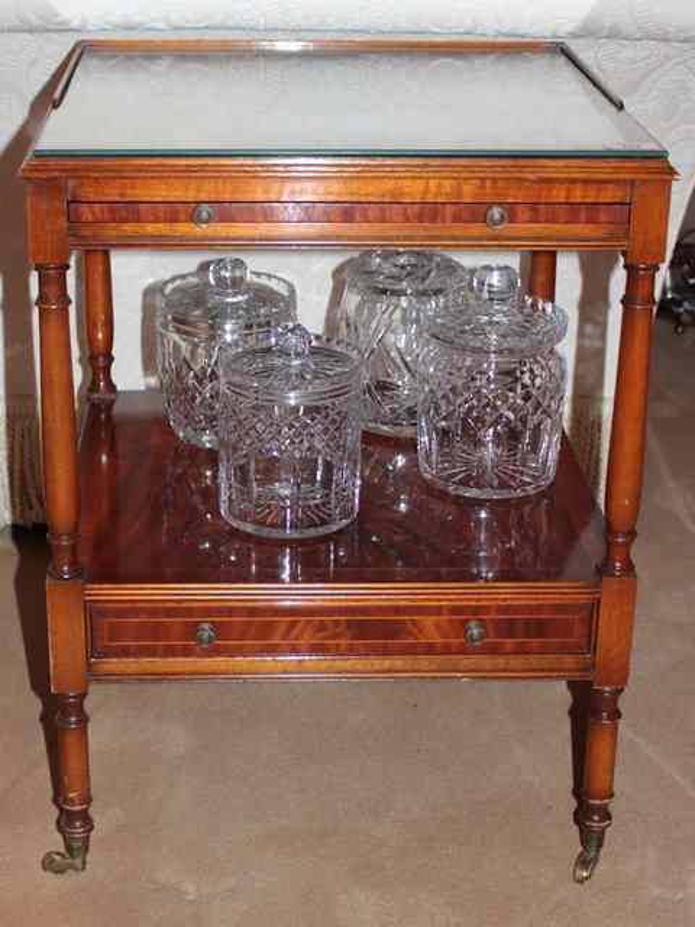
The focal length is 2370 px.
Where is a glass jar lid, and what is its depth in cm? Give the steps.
Position in the image: (294, 368)
Opposite edges: (222, 368), (362, 367)
Span in the image = sqrt((362 - 222)^2 + (368 - 367)^2) = 140 px
Real span: about 11.7 cm
Distance = focal length * real span / span in the image = 2370 * 11.7 / 140 = 198.1 cm
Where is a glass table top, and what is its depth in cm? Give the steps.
Position in the image: (338, 103)
Opposite edges: (60, 103), (663, 151)
Span in the image = sqrt((663 - 60)^2 + (151 - 103)^2) = 605 px
Real span: about 48.2 cm
Distance = focal length * real span / span in the image = 2370 * 48.2 / 605 = 188.8 cm
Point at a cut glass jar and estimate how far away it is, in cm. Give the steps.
Position in the image: (491, 393)
Opposite edges: (482, 497), (508, 268)
Span in the image = sqrt((508 - 482)^2 + (497 - 268)^2) = 230 px
Real span: about 20.2 cm
Distance = focal length * real span / span in the image = 2370 * 20.2 / 230 = 208.1 cm
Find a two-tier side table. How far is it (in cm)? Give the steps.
Position in the image: (404, 532)
Opposite edges: (329, 677), (335, 45)
Span in the image = sqrt((335 - 329)^2 + (677 - 45)^2) = 632 px
Real span: about 50.1 cm
Distance = focal length * real span / span in the image = 2370 * 50.1 / 632 = 187.9 cm
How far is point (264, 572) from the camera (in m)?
1.896
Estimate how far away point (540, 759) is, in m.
2.104
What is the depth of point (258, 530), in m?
1.962
